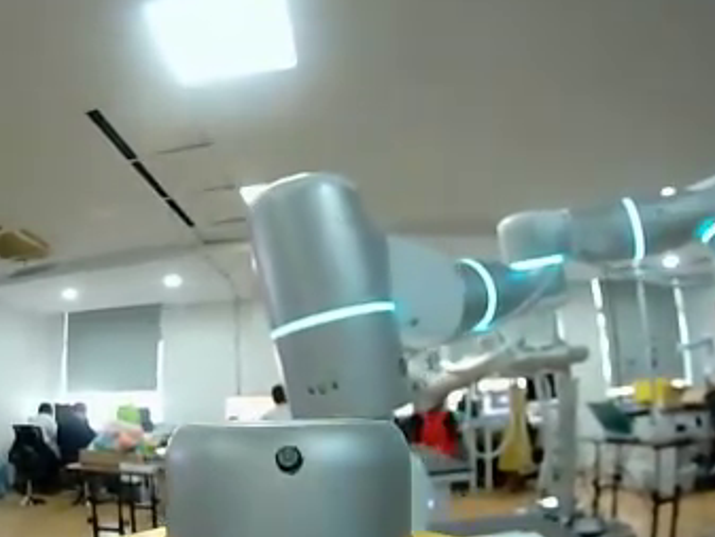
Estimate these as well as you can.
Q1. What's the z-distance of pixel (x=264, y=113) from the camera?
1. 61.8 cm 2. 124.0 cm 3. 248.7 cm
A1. 3

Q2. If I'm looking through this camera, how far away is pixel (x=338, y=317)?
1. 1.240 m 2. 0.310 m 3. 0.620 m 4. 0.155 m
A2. 2

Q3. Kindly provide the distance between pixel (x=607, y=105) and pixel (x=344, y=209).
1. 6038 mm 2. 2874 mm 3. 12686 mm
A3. 2

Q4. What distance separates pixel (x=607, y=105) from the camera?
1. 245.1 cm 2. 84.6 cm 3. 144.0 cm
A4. 1

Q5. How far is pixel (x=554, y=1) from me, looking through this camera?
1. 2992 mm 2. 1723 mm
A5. 2

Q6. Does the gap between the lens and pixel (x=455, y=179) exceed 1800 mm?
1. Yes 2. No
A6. 1

